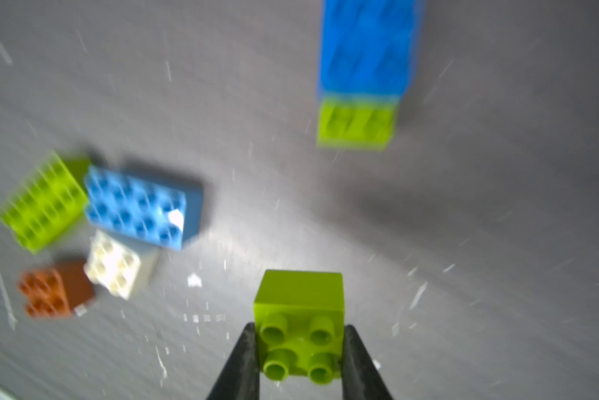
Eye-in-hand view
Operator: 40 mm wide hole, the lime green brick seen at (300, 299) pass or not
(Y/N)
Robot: Y
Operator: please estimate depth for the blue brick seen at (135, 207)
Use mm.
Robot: ~146 mm
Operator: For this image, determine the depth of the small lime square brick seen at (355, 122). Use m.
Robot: ~0.10 m
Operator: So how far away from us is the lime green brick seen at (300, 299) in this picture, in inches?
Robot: ~3 in
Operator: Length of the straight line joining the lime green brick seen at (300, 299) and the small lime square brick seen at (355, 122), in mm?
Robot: ~70 mm
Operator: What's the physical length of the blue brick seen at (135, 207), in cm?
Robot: ~7 cm
